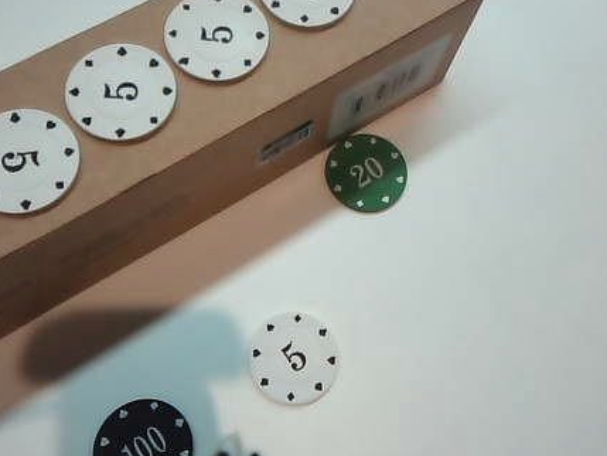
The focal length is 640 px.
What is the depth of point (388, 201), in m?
0.297
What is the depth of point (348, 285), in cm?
28.4
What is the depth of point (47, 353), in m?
0.267
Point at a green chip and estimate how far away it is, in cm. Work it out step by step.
Location: (368, 173)
Opposite edges: (324, 173), (406, 173)
Size in the image = 406 − 324 = 82 px
Physical size ≈ 3.9 cm
Depth = focal length × physical size ÷ size in the image = 640 × 3.9 ÷ 82 = 30.4 cm
